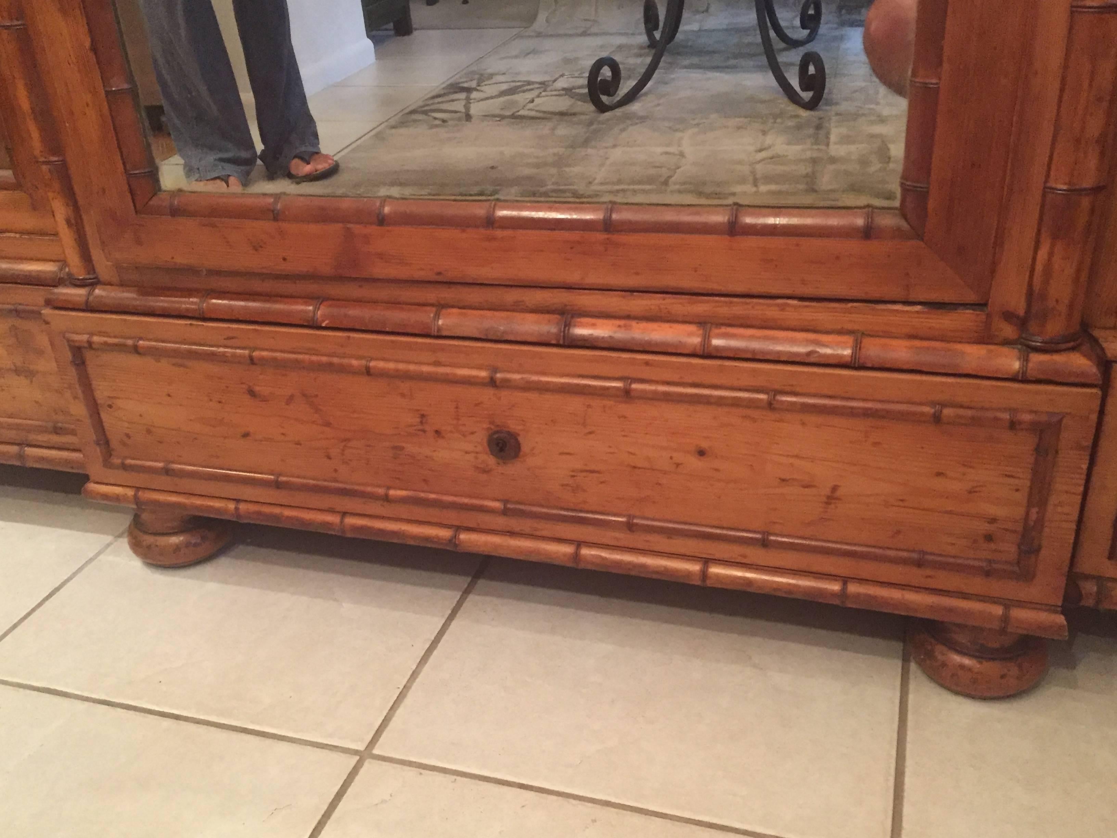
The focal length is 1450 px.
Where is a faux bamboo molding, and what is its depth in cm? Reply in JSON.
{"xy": [605, 332], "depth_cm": 118.1}
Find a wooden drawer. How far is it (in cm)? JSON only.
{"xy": [603, 444], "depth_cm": 122.6}
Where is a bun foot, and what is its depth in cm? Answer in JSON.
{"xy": [978, 659], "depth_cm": 120.8}
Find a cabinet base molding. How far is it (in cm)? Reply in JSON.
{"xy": [545, 550], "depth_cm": 127.9}
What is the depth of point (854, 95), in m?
1.141
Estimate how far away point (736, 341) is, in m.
1.153
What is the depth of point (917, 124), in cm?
107.9
